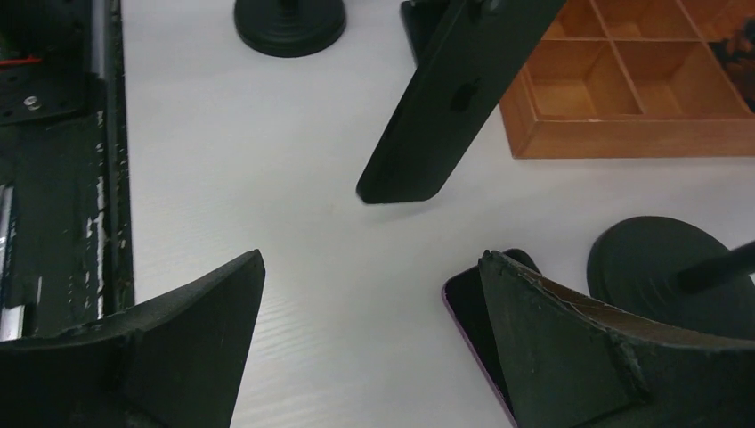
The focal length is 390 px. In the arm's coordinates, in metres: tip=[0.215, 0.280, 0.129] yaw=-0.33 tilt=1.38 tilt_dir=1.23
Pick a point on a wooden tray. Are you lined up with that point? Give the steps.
Wooden tray: at (622, 91)
Spot straight below the gripper: (362, 326)
Error right in the image ≈ 0.209 m
Error up in the image ≈ 0.183 m
Image right, in the arm's axes = (cos(yaw), sin(yaw)) = (cos(-0.33), sin(-0.33)) = (0.946, -0.324)
Image up, in the arm's axes = (-sin(yaw), cos(yaw)) = (0.324, 0.946)
Move = error right × image right + error up × image up = 0.209 × (0.946, -0.324) + 0.183 × (0.324, 0.946) = (0.257, 0.105) m
Goal = tip + move = (0.215, 0.280) + (0.257, 0.105) = (0.472, 0.385) m
Distance to move = √(0.257² + 0.105²) = 0.278 m
Lined up (within 0.02 m)? 0.278 ≥ 0.02, so no
